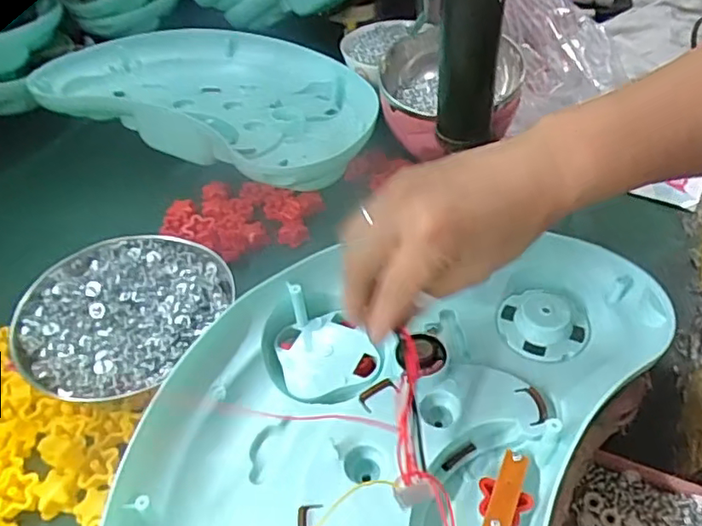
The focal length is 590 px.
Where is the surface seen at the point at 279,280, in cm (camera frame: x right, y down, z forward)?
(-4.4, 1.1, 35.6)

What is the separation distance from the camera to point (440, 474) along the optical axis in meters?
0.31

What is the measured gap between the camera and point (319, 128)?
55.7 cm

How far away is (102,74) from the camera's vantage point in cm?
61.8

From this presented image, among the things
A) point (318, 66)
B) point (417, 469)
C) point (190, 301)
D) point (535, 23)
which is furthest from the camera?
point (318, 66)

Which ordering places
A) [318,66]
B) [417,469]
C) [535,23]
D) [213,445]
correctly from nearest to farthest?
1. [417,469]
2. [213,445]
3. [535,23]
4. [318,66]

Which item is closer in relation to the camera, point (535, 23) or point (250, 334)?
point (250, 334)

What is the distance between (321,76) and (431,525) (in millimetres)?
468

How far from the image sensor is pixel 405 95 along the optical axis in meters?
0.54

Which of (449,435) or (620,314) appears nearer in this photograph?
(449,435)

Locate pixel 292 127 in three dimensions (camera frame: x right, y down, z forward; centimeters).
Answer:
(-5.4, -12.6, 54.4)

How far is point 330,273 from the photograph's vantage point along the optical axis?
0.37 m

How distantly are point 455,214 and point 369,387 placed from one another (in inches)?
4.56

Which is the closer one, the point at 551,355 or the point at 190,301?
the point at 551,355

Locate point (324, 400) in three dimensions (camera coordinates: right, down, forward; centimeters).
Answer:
(-1.5, 7.7, 32.8)

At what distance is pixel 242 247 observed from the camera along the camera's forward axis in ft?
1.54

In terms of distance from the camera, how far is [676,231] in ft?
1.53

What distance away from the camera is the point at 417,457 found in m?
0.27

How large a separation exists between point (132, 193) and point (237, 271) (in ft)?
0.60

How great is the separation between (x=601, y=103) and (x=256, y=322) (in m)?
0.22

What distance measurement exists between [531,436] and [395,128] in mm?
299

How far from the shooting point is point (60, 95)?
54.9cm

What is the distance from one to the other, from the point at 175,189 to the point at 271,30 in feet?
1.01
